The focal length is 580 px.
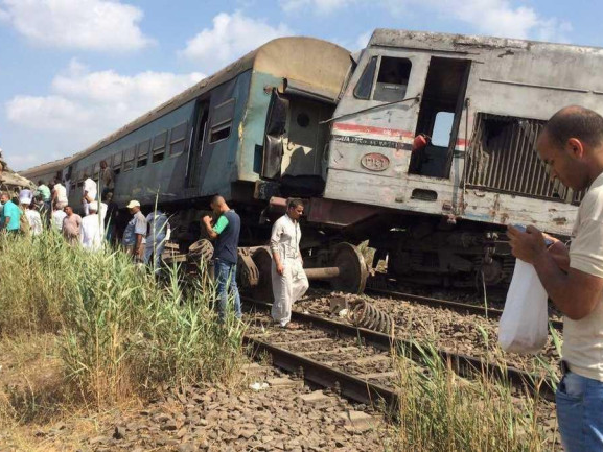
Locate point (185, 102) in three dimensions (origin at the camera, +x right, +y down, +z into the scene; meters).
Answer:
(-2.43, -2.59, 12.16)

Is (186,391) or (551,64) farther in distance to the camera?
(551,64)

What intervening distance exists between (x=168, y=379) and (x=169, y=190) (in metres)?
8.13

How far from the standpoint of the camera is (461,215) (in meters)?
8.33

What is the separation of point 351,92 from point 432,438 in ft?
21.7

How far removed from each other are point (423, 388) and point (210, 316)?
2.30m

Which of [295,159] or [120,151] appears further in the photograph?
[120,151]

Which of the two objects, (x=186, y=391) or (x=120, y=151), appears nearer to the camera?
(x=186, y=391)

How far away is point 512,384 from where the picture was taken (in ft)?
16.1

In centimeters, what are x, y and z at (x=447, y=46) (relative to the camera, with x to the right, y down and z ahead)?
(216, -266, 867)

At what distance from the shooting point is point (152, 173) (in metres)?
13.5

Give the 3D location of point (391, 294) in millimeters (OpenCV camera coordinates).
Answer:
(1420, 1091, 9262)

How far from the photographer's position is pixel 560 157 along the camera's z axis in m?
1.95

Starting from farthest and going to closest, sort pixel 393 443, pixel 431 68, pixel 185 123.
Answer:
1. pixel 185 123
2. pixel 431 68
3. pixel 393 443

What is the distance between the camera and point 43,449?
12.4 ft

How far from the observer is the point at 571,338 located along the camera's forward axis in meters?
1.92

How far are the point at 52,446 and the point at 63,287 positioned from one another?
9.55ft

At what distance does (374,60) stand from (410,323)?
14.0 feet

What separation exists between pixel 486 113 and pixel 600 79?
5.00ft

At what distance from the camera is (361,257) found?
8888mm

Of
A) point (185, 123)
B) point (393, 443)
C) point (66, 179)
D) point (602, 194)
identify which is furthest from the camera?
point (66, 179)

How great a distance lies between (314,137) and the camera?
33.6 ft

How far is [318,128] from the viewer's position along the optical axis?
1029 cm
